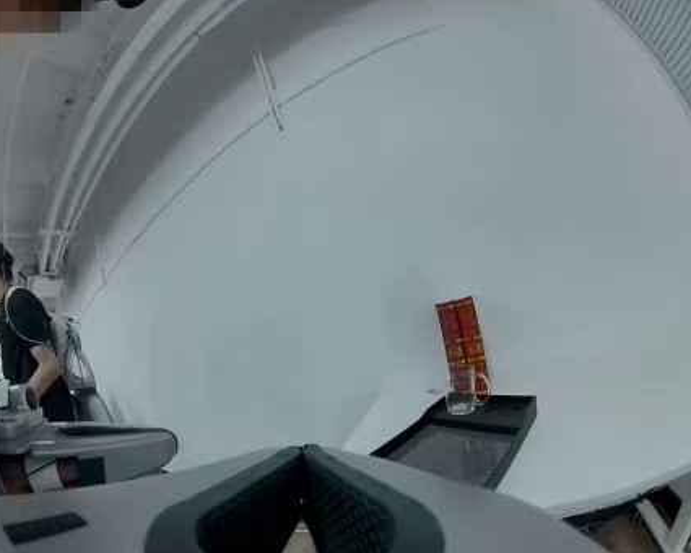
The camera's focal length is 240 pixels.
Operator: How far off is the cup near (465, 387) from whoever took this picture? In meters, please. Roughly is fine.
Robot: Somewhere near 0.50 meters.
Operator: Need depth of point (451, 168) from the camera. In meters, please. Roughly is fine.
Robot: 0.83 meters, roughly.
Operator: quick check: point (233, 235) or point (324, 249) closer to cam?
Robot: I'd say point (324, 249).
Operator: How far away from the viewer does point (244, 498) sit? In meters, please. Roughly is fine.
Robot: Looks like 0.05 meters.
